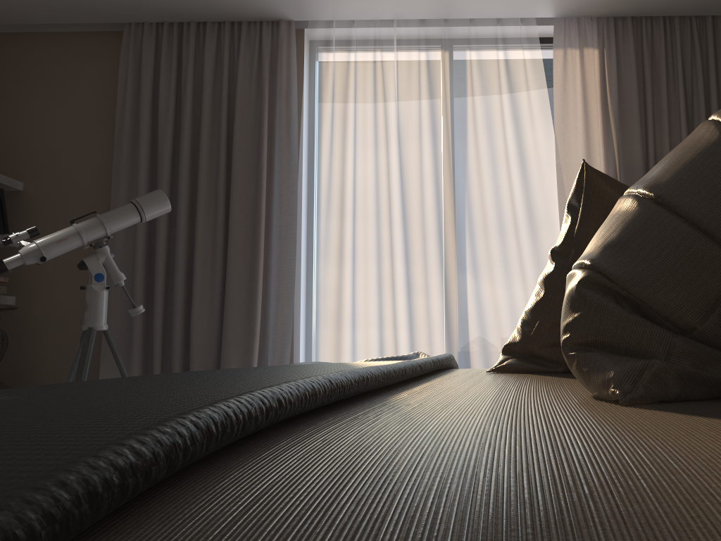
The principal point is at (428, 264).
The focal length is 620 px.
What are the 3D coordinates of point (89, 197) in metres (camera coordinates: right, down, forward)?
(-1.94, -0.38, 3.54)

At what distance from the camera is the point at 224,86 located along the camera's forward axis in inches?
136

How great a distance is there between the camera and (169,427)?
341mm

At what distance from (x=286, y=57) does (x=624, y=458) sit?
11.6 ft

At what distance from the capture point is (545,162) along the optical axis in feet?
11.5

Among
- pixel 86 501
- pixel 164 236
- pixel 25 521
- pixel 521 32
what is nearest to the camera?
pixel 25 521

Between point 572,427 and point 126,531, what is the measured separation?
0.30m

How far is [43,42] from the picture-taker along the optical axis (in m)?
3.65

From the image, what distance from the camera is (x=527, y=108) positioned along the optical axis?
3494mm

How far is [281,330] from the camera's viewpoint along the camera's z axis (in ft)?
10.8

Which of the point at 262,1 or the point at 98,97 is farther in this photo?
the point at 98,97

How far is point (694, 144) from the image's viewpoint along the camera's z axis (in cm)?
75

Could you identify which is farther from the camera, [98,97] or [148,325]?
[98,97]

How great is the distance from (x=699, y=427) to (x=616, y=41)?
3531mm

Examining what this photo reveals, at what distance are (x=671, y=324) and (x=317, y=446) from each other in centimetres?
43

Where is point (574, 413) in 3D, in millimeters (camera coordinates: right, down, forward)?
(126, 130, 537)

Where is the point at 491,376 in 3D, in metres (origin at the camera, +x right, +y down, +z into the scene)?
(0.11, 0.20, 1.13)

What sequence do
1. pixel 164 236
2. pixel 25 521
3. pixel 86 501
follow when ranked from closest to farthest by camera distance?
pixel 25 521, pixel 86 501, pixel 164 236

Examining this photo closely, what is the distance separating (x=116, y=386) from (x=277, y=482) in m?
0.50

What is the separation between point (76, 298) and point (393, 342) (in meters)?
1.81

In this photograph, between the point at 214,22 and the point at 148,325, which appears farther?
the point at 214,22

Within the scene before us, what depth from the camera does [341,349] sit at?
3.40 meters

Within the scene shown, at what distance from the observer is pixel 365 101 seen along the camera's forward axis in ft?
11.5
